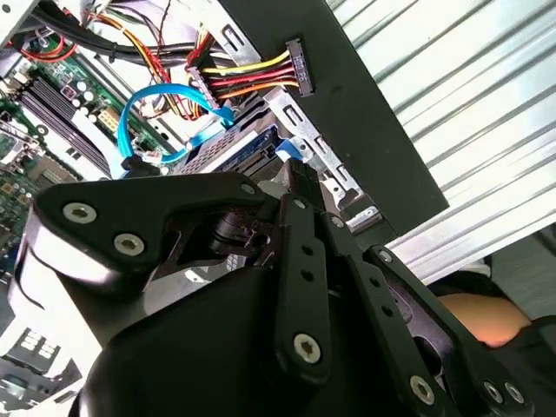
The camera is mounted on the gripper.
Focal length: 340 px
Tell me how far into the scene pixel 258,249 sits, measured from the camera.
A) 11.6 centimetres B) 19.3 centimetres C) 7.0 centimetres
A
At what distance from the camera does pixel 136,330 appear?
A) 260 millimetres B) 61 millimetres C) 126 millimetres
B
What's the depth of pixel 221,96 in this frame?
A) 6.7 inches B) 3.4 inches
A
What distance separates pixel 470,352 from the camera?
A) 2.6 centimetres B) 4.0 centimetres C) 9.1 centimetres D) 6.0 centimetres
C
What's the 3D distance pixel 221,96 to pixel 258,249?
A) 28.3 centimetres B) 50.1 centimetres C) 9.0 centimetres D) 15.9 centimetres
C
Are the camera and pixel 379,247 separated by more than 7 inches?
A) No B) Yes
A
